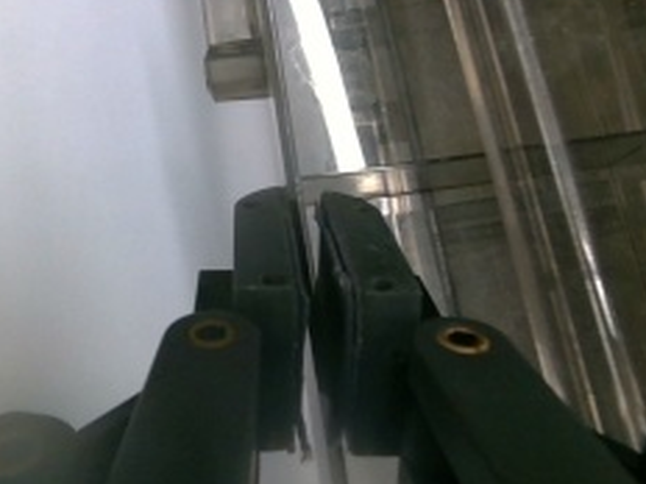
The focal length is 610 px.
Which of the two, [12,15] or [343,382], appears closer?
[343,382]

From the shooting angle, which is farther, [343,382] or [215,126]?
[215,126]

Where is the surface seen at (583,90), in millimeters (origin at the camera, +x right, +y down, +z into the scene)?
(78, -46, 191)

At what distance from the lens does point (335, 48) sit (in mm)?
198

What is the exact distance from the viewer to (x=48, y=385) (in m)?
0.177

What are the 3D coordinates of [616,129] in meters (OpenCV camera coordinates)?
(0.086, -0.034, 0.188)

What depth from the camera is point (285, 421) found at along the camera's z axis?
0.080m

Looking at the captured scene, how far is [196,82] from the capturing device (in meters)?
0.202

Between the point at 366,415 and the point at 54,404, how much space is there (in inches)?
5.27

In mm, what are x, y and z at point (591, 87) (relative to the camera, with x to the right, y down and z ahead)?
(81, -47, 191)

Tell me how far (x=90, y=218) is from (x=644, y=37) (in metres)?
0.183

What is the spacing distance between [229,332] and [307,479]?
0.403ft

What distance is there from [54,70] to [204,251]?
0.084 m

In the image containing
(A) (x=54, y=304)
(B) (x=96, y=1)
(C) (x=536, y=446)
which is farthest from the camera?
(B) (x=96, y=1)

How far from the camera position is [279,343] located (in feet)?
0.257

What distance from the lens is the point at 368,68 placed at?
0.648 feet

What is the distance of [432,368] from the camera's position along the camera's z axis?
68 millimetres

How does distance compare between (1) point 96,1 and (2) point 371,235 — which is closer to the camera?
(2) point 371,235

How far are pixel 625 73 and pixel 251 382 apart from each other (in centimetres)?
17.5

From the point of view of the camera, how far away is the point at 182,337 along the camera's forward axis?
67mm

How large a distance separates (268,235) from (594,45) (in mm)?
153

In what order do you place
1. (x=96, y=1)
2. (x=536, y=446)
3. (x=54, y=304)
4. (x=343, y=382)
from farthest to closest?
1. (x=96, y=1)
2. (x=54, y=304)
3. (x=343, y=382)
4. (x=536, y=446)

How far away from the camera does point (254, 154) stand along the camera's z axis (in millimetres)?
197
